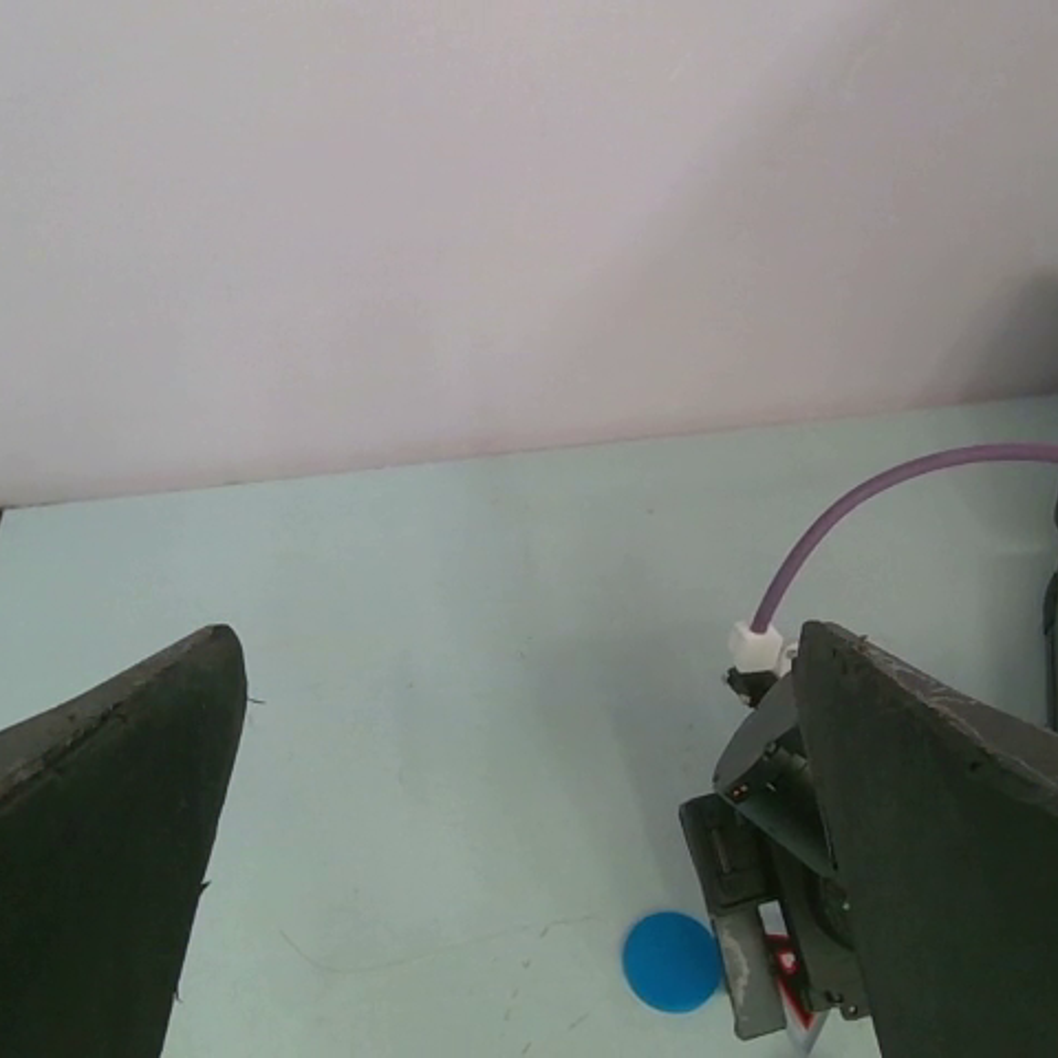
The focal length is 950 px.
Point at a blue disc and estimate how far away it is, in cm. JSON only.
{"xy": [675, 964], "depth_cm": 48.3}
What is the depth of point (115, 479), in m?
0.753
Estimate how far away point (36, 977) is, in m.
0.086
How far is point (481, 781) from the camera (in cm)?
56.4
